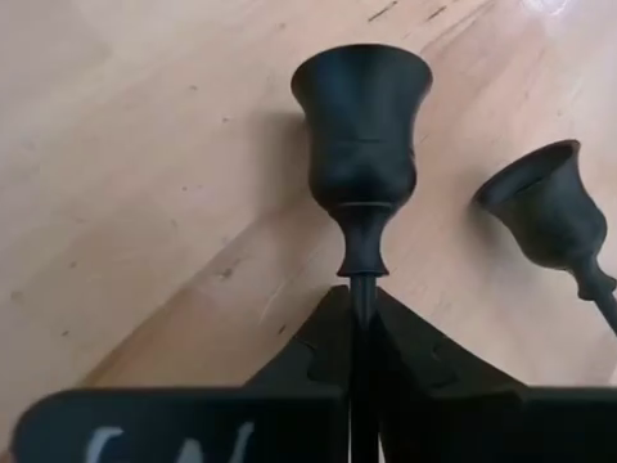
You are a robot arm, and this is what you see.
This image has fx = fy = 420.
### is the camera less than 1.7 inches away from the cup at [355, 286]
no

### How much greater is the camera distance to the point at [527, 230] than to the point at [22, 144]?
1.5 inches

### So which is further, the point at [138, 32] or the point at [552, 248]?
the point at [552, 248]

### The cup at [355, 286] to the point at [552, 248], how far?
2.6 inches

### Give the depth of the point at [262, 269] relative to the camera.
3.9 inches

### How far does the point at [527, 230] sit from the point at [262, 269]?
3.1 inches

### How far into the scene is the point at [238, 30], counting from the camera?
4.0 inches

### For this image, determine the depth of the point at [365, 180].
3.5 inches

